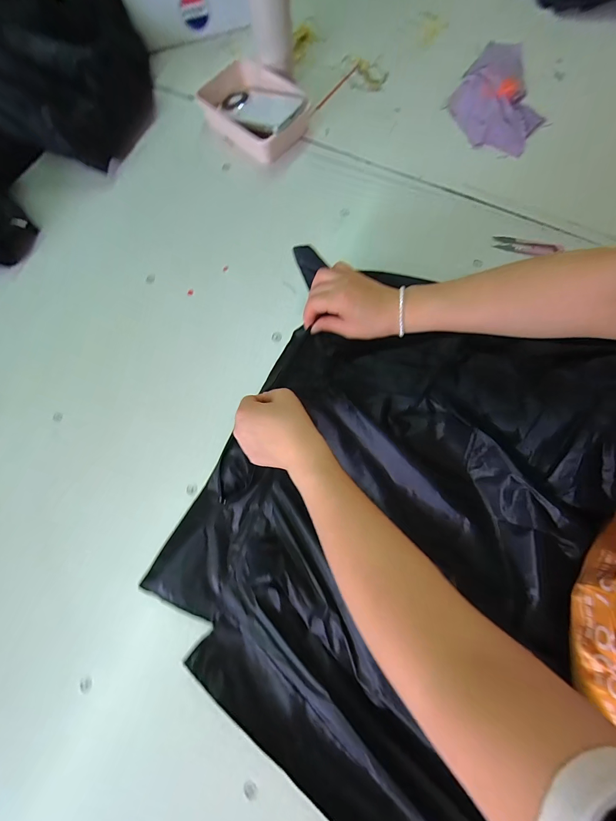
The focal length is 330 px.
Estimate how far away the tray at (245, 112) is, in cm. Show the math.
Edge pixels: (220, 71), (293, 145)
Real span ≈ 17.7 cm
Span in the image = sqrt((293 - 220)^2 + (145 - 71)^2) = 104 px
Depth = focal length * real span / span in the image = 330 * 17.7 / 104 = 56.2 cm
